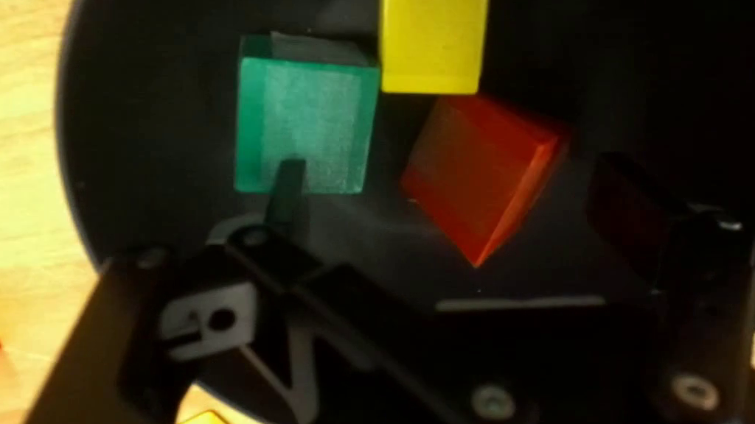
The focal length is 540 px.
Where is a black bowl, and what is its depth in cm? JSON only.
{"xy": [683, 14], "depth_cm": 14.7}
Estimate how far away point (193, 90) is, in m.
0.16
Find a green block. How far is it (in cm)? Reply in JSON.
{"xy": [308, 109], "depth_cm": 14.7}
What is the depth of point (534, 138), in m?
0.15
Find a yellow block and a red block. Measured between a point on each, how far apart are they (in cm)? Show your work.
Yellow block: pixel (434, 26), depth ≈ 14.1 cm
Red block: pixel (478, 176), depth ≈ 15.9 cm
Gap in the image plane ≈ 4.2 cm
Depth gap = 15.9 − 14.1 = 1.8 cm
Straight-line distance = √(gap in the image plane² + depth gap²) = √(4.2² + 1.8²) = 4.6 cm
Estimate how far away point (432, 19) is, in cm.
14.0
